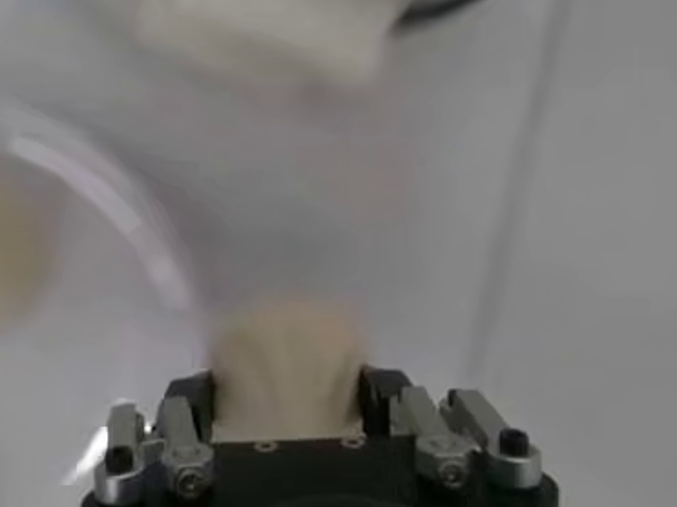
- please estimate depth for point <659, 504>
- Around 662 millimeters.
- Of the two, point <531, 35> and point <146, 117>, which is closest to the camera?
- Point <146, 117>.
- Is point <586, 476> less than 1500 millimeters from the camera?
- Yes.
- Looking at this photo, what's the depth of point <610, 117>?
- Around 611 millimeters.
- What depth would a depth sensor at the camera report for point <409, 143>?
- Around 504 millimeters.
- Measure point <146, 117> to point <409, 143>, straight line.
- Around 217 millimeters.
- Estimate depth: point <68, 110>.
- Around 367 millimeters.
